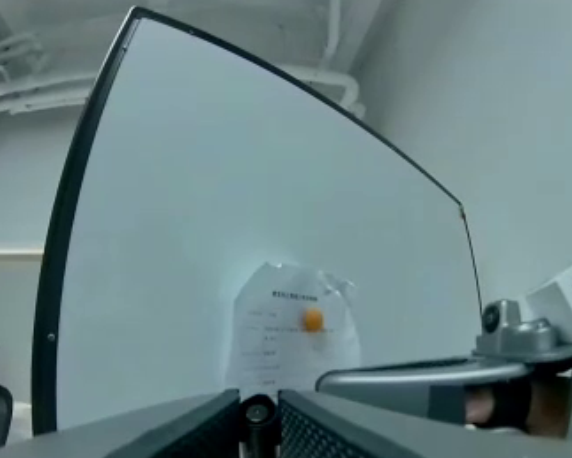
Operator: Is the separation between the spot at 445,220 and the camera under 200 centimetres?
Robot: Yep.
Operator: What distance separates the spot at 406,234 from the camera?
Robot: ~57.2 centimetres.
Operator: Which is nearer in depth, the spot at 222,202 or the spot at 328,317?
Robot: The spot at 222,202.
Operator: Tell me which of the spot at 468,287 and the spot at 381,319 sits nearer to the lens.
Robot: The spot at 381,319.
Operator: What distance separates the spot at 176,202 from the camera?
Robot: ~26.4 centimetres.
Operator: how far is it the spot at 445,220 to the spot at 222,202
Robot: ~76.0 centimetres.
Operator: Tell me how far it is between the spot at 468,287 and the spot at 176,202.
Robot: ~91.4 centimetres.
